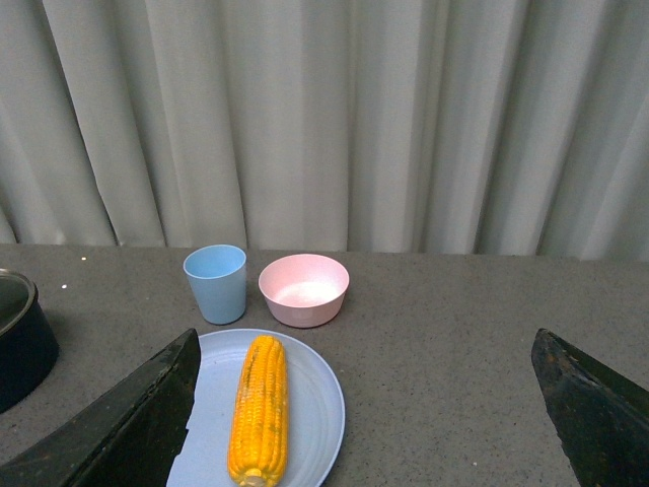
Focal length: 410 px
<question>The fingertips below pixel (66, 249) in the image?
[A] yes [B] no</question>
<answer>A</answer>
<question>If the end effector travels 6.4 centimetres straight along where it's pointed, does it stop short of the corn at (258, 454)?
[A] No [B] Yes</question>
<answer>B</answer>
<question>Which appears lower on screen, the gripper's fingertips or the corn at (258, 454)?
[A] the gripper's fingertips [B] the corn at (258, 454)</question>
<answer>B</answer>
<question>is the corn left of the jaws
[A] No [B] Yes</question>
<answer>B</answer>
